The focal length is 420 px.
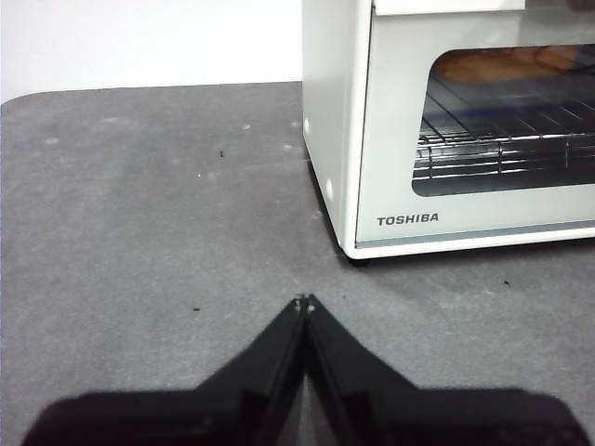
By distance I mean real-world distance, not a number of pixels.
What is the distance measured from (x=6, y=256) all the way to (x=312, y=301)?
0.31 meters

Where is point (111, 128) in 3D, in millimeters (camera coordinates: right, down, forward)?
(-244, -120, 536)

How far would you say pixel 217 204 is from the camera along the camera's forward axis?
384 mm

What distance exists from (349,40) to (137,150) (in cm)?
34.0

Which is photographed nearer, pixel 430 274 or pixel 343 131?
pixel 343 131

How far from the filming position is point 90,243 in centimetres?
33.8

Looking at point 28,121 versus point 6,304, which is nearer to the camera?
point 6,304

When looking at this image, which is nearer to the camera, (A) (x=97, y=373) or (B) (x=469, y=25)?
(B) (x=469, y=25)

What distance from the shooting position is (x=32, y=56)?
0.63 metres

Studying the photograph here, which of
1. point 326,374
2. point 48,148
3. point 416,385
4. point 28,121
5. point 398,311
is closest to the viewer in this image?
point 326,374

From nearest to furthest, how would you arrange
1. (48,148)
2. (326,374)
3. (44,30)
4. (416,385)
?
1. (326,374)
2. (416,385)
3. (48,148)
4. (44,30)

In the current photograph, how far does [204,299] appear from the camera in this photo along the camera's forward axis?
0.29m

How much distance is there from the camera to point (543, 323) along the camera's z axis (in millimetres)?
264

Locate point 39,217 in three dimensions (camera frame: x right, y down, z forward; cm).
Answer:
(-23.1, -0.5, 36.9)

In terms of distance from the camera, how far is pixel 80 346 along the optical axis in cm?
25.6

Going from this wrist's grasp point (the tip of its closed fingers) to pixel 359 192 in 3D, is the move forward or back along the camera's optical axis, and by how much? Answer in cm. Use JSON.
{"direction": "forward", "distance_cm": 13.0}

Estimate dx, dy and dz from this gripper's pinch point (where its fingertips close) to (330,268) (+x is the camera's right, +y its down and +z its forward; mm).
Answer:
(18, 3, 187)

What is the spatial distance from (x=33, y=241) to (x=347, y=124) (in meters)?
0.27

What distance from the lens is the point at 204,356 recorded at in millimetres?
248

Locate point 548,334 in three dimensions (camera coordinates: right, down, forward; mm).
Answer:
(148, 67, 257)

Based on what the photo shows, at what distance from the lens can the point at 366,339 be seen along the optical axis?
25.6 cm

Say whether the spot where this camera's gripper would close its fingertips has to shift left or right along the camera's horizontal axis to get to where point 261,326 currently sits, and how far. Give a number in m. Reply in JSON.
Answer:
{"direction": "left", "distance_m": 0.028}

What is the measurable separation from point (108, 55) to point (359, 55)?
573 millimetres

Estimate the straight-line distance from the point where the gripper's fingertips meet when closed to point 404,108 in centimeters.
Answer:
14.8

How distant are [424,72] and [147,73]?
1.863 ft

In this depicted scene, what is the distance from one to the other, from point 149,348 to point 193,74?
20.98 inches

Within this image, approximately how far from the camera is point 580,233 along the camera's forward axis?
0.969ft
